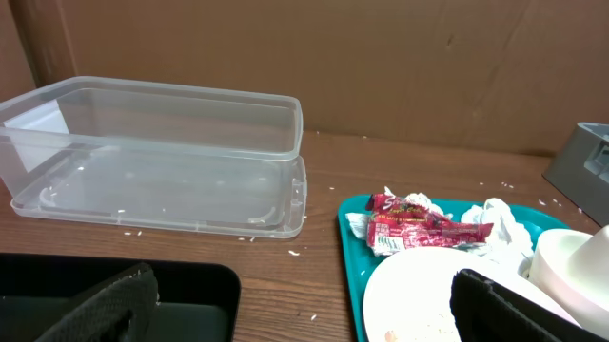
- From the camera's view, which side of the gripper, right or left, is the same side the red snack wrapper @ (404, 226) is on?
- right
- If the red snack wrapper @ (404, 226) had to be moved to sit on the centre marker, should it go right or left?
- left
